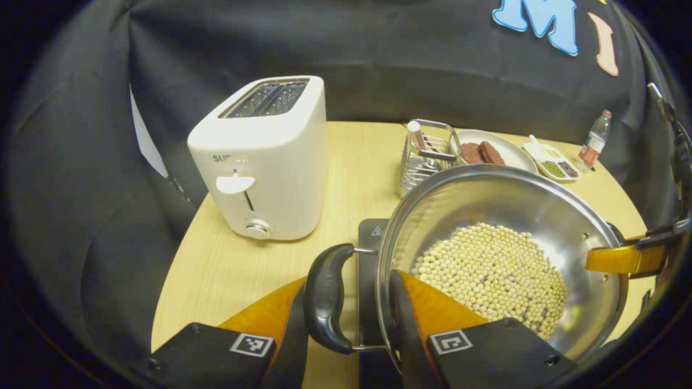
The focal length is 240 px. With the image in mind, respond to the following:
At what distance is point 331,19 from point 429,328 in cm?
53.6

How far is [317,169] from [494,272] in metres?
0.244

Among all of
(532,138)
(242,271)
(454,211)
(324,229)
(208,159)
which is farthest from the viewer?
(532,138)

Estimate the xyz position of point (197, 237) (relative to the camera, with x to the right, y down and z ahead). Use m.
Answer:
(-0.218, 0.076, 0.285)

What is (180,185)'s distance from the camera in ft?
2.276

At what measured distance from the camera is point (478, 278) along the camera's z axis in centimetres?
17.3

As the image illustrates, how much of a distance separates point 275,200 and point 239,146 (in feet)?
0.255

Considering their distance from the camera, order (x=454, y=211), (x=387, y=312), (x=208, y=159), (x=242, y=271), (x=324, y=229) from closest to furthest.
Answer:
1. (x=387, y=312)
2. (x=208, y=159)
3. (x=454, y=211)
4. (x=242, y=271)
5. (x=324, y=229)

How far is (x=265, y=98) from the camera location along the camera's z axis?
0.868 feet

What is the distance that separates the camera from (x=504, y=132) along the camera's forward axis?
54.6 centimetres

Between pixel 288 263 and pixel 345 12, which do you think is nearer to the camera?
pixel 288 263

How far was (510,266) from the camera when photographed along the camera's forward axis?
177 millimetres

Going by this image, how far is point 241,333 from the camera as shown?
0.071 metres

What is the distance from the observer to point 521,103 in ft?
1.516

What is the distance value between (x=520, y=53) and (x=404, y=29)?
12.85 inches

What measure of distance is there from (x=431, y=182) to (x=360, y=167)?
0.248 m

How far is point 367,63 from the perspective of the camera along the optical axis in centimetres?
42.3

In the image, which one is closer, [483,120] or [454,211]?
[454,211]

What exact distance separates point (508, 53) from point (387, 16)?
1.063 ft

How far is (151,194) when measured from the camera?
45.5cm

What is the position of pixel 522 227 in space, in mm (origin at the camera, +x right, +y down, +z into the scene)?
(205, 49, 210)

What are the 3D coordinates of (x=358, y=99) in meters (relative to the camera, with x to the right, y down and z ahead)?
(0.029, -0.252, 0.501)

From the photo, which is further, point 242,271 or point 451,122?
point 451,122
